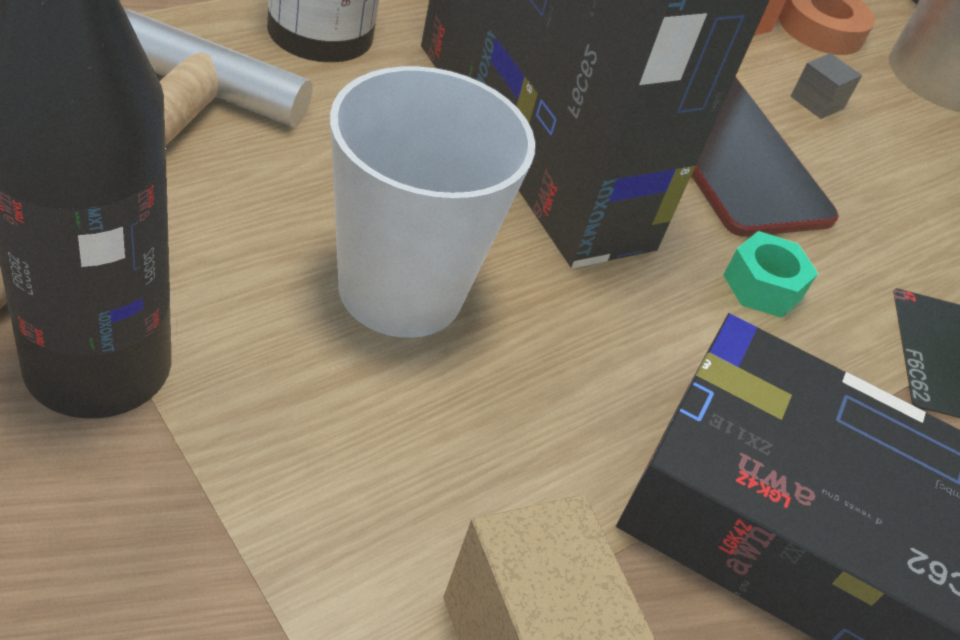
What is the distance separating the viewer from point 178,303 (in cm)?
47.1

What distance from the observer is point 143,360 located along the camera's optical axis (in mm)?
413

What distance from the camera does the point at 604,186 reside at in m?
0.50

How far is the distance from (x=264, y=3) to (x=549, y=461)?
1.182 feet

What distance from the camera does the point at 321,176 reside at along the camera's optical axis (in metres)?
0.55

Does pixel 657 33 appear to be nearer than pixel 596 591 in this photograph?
No

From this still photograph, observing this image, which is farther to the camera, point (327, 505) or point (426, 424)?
point (426, 424)

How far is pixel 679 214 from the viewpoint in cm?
58.6

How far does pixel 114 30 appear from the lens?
0.32 meters

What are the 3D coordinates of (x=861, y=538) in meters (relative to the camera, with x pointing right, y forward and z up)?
(0.146, 0.398, -0.084)

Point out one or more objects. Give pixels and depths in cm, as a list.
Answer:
- cube [825, 85]: 67.0 cm
- cup [406, 229]: 42.1 cm

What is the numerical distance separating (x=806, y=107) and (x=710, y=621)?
0.40 meters

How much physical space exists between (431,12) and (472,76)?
60 millimetres

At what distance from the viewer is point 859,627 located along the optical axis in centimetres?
40.2

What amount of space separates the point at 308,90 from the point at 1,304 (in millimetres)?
205

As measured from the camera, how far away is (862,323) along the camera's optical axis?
55.4 centimetres

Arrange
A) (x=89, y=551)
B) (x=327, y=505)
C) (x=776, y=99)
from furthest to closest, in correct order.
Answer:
(x=776, y=99) > (x=327, y=505) > (x=89, y=551)

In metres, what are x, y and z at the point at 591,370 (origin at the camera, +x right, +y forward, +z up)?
(0.053, 0.494, -0.024)
